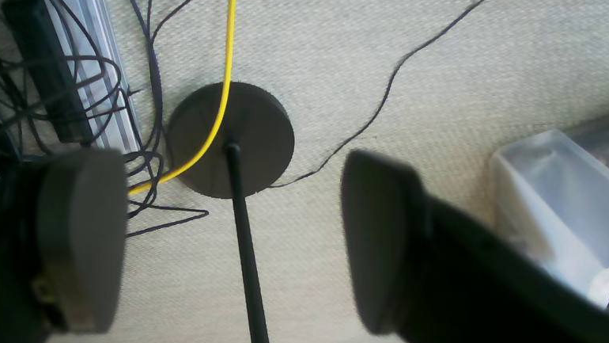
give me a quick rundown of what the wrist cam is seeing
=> Two dark, blurry gripper fingers frame a beige woven-looking surface with a dark round base and a thin black rod. A yellow cable and tangled thin dark wires run on the left, near a ribbed silvery piece. A translucent plastic container sits on the right.
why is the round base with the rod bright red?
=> It isn't red, the round base is black or very dark grey.
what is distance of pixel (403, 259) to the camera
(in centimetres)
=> 8.7 centimetres
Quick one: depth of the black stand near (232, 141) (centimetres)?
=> 71.3 centimetres
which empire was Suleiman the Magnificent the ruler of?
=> He ruled the Ottoman Empire.
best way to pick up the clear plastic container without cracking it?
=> Grip its wall gently.
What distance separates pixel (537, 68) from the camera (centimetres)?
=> 79.0 centimetres
